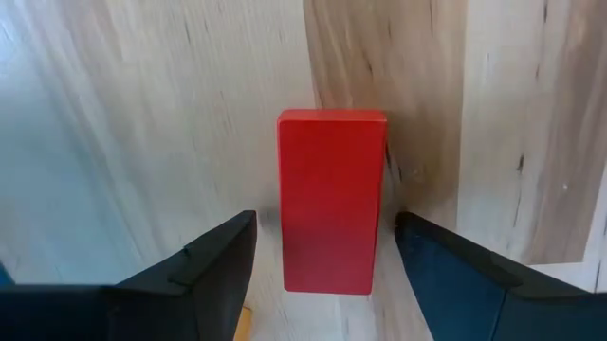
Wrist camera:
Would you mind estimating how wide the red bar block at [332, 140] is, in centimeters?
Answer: The red bar block at [332, 140]: about 2.7 centimeters.
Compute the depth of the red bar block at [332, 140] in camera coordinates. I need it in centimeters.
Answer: It's about 7.9 centimeters away.
